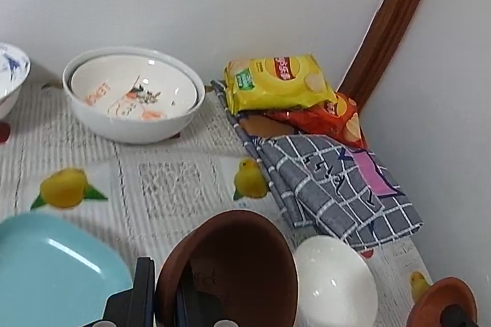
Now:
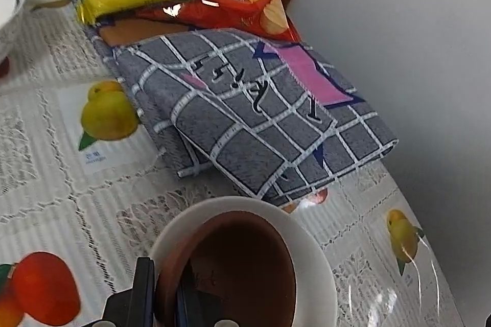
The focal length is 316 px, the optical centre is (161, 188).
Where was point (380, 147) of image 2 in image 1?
[410, 226]
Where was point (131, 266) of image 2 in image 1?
hidden
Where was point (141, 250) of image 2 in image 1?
hidden
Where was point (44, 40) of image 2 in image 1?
[201, 118]
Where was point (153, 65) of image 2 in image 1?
[285, 156]
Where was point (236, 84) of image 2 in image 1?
[327, 175]
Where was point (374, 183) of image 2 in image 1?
[404, 252]
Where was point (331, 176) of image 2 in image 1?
[377, 241]
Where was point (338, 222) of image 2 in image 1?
[378, 272]
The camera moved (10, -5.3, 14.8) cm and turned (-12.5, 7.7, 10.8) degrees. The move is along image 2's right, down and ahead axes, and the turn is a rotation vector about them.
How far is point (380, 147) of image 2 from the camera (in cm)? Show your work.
Same point in image 1: (410, 226)
Lens distortion: too large to triangulate
Depth: about 27.4 cm
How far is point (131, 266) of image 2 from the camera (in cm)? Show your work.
Same point in image 1: hidden, so can't triangulate
Depth: about 21.3 cm
